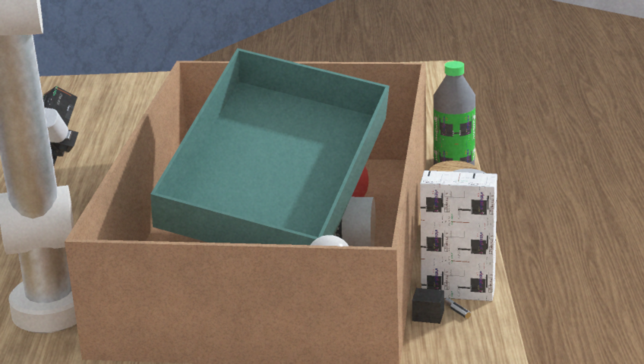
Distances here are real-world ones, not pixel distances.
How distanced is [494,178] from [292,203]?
0.281 meters

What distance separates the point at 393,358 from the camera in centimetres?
158.6

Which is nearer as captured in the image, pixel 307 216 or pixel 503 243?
pixel 307 216

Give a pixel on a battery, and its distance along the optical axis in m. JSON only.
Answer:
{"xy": [457, 308], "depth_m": 1.700}

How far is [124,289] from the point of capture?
1591mm

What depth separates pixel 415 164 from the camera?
1.845 m

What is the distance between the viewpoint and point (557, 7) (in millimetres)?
5328

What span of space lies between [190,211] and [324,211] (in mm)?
190

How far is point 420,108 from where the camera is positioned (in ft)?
6.328

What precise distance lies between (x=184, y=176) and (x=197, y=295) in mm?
267

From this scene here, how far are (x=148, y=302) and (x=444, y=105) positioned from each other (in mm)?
649

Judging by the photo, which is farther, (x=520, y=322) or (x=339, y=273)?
(x=520, y=322)

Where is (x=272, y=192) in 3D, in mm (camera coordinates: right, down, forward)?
(-68, 14, 1788)

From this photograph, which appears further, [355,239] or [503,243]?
[503,243]

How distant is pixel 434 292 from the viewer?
1694mm

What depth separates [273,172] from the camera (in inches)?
71.46

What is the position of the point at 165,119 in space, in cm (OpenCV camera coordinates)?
(-24.1, -9.6, 201.2)

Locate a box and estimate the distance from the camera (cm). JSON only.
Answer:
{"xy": [459, 233], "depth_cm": 169.3}

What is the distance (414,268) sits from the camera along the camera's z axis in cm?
181.6
